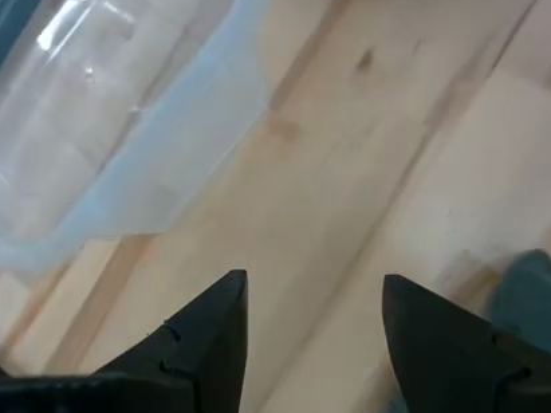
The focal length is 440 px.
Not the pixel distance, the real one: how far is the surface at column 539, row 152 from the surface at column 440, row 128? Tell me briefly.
About 0.070 meters, straight-line.
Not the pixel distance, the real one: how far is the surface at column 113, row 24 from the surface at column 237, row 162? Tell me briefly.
About 0.165 meters, straight-line.
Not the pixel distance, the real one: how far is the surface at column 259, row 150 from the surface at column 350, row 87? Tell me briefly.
About 0.085 meters, straight-line.
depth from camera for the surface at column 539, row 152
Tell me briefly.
Somewhere near 0.303 meters.
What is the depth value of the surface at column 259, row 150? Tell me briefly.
0.340 meters.
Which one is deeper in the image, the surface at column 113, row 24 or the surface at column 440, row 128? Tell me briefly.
The surface at column 113, row 24.
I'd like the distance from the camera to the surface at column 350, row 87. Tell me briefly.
Estimated at 0.332 meters.
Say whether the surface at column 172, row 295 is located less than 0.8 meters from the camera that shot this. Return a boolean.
True
